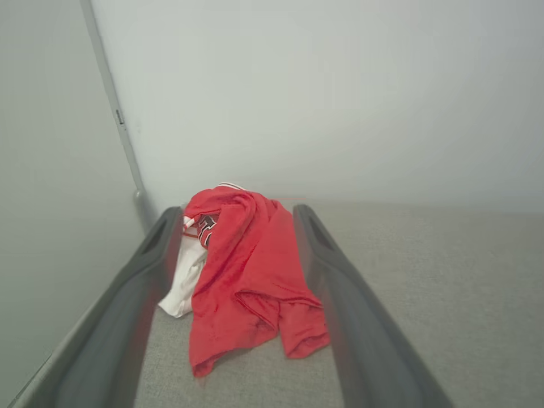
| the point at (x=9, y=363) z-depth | 43.8 centimeters |
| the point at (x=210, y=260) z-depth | 29.5 centimeters |
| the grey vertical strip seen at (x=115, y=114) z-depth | 63.7 centimeters |
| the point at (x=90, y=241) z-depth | 60.3 centimeters |
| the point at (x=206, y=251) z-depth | 33.3 centimeters |
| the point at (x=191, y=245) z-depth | 33.9 centimeters |
